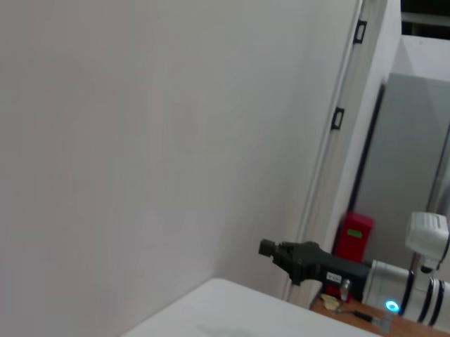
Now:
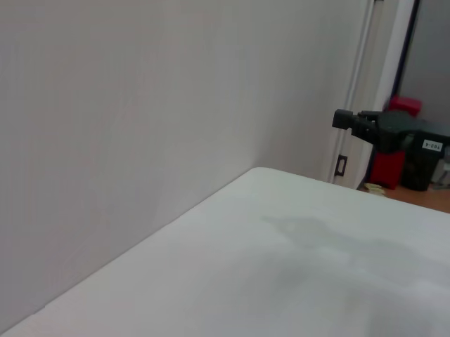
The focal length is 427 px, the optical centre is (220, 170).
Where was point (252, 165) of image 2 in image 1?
[212, 274]
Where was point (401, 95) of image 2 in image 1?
[356, 211]
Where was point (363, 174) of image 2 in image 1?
[319, 285]
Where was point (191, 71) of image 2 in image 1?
[166, 195]
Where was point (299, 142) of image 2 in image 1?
[256, 253]
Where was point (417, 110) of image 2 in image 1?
[369, 227]
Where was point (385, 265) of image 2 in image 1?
out of view
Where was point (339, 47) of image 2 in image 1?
[297, 171]
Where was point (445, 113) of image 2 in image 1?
[395, 232]
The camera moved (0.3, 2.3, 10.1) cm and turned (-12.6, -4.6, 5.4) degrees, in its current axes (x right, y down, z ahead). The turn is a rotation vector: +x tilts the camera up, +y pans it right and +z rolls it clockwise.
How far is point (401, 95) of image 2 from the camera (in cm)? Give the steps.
Match in image 1: (356, 211)
Lens distortion: small
Without the rotation = (356, 211) rotated by (12.6, 4.6, -5.4) degrees = (395, 101)
Shift in x = 395 - 401 = -6 px, too small to triangulate
Depth ~ 284.7 cm
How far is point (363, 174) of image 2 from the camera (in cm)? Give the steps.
Match in image 1: (319, 285)
Lens distortion: small
Without the rotation = (319, 285) rotated by (12.6, 4.6, -5.4) degrees = (358, 179)
Shift in x = 358 - 363 = -5 px, too small to triangulate
Depth ~ 249.1 cm
